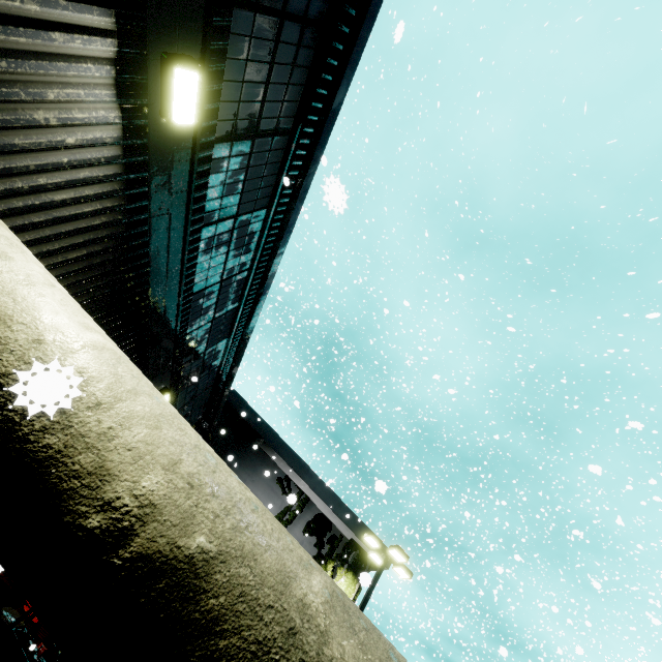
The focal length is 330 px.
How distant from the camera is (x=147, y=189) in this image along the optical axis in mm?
3352

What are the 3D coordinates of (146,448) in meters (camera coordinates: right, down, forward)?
(-0.98, 0.63, 1.76)

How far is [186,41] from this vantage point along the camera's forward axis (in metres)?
2.65

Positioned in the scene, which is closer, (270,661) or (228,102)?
(270,661)

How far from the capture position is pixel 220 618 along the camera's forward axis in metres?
1.48

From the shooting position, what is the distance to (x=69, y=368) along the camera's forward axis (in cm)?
104

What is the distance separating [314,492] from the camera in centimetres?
1631

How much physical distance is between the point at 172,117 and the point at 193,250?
1965 mm

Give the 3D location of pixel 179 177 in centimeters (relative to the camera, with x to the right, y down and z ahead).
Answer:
(-162, -164, 354)

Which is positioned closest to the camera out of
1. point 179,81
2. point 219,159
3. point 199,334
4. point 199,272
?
point 179,81

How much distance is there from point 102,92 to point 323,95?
9.17ft

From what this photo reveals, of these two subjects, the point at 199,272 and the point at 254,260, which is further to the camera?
the point at 254,260

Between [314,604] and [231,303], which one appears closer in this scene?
[314,604]

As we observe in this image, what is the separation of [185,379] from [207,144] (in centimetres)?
608

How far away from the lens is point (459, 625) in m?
16.2

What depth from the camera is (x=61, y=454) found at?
62.8 inches

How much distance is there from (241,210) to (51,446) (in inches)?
164

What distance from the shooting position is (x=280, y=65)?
3.69 metres

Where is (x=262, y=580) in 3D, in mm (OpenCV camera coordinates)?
(-340, 1233, 1634)

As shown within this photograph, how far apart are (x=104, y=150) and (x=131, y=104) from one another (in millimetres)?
435

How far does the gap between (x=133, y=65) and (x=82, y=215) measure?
1.34 meters

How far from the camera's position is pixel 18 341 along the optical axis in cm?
179

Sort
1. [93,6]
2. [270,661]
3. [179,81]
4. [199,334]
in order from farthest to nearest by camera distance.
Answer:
[199,334] > [179,81] > [93,6] > [270,661]
